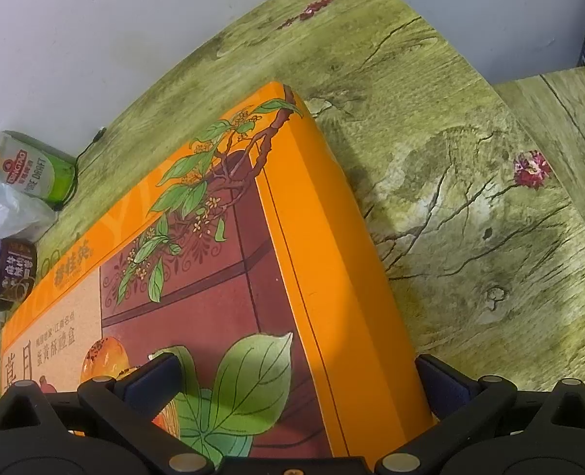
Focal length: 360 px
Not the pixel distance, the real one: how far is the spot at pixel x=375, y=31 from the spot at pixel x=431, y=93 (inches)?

3.6 in

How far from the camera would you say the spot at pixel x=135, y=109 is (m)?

0.425 m

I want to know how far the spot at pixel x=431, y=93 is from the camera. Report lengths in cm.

23.4 cm

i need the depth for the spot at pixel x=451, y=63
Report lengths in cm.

23.3 cm

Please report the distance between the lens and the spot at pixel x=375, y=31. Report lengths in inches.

10.8 in

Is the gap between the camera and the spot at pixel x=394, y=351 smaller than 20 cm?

yes

